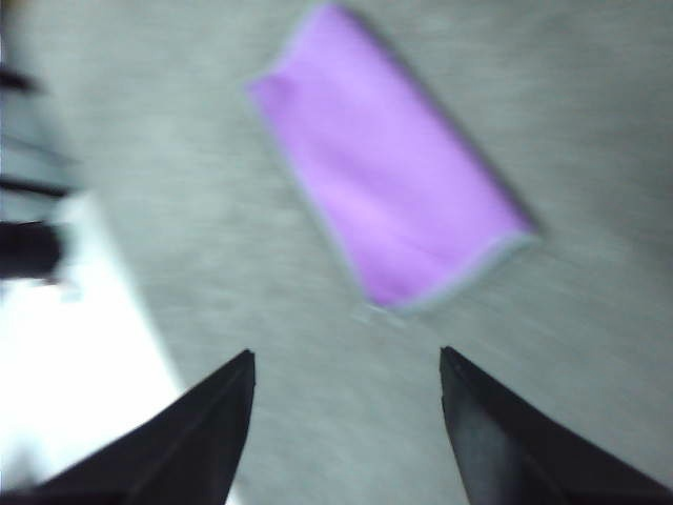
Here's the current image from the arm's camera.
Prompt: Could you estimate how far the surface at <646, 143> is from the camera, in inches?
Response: 11

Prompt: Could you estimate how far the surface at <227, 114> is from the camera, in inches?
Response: 17

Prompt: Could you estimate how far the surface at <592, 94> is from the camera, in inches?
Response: 11

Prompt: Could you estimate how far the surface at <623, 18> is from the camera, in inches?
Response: 11

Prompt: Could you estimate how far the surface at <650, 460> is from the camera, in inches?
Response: 10

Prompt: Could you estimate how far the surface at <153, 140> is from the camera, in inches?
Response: 19

